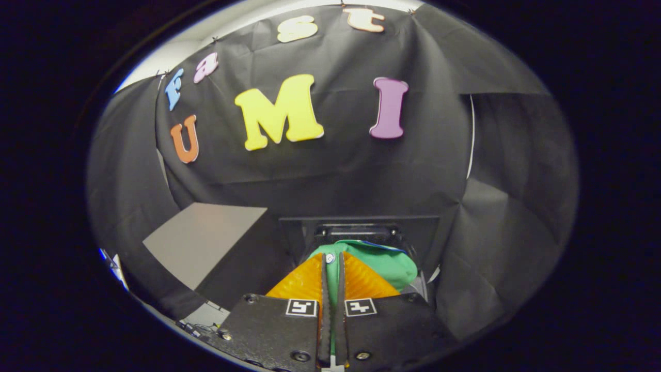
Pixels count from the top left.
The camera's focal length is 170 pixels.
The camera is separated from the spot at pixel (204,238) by 26.9 centimetres.
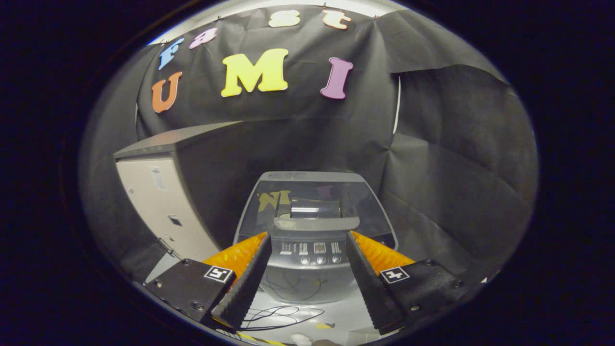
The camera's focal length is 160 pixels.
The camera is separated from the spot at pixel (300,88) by 68.1 centimetres.
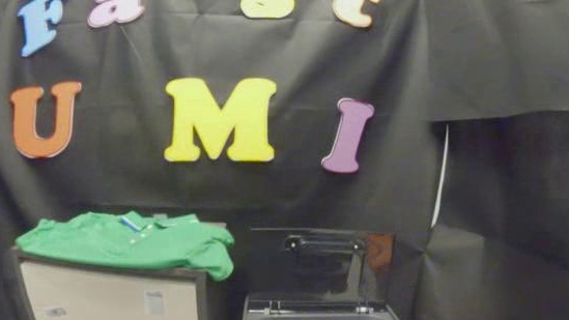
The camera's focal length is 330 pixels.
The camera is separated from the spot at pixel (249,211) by 113.2 centimetres.
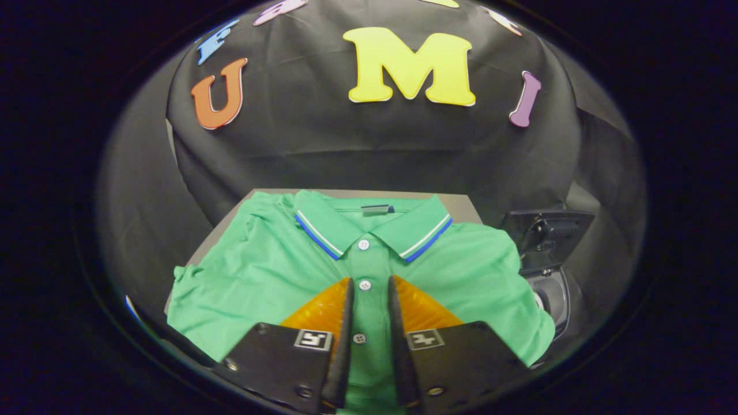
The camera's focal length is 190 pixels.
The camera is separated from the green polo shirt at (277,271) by 13.8 centimetres.
